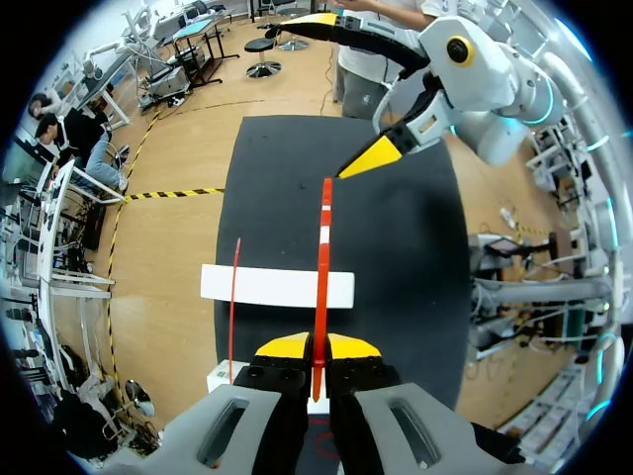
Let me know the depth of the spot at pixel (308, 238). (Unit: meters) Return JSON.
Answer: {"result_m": 0.480}
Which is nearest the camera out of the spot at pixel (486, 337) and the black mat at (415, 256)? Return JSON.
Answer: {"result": "black mat at (415, 256)"}
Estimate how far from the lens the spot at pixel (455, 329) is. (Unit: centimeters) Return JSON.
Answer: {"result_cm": 46.6}
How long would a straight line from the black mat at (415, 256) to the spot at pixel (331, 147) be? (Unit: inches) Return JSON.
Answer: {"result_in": 14.4}
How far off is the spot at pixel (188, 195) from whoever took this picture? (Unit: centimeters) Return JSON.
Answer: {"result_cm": 125.9}
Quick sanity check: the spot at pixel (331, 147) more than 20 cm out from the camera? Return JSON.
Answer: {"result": true}
